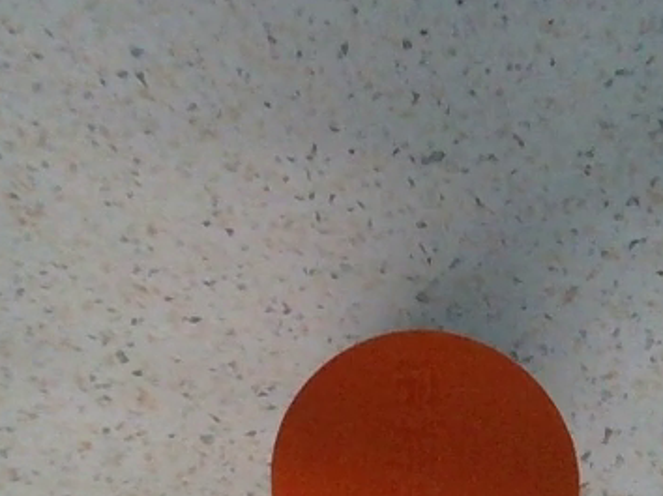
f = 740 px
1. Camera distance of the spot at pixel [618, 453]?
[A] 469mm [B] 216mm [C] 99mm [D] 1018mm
[B] 216mm
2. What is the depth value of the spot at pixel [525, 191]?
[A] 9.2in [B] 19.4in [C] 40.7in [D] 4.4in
[A] 9.2in
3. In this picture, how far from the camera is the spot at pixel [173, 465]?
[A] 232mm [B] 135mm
[A] 232mm
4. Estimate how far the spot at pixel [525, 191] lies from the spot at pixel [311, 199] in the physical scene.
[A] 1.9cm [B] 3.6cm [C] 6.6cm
[C] 6.6cm
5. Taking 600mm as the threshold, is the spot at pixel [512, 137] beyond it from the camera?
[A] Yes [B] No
[B] No
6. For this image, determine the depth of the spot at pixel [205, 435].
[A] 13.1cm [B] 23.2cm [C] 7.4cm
[B] 23.2cm
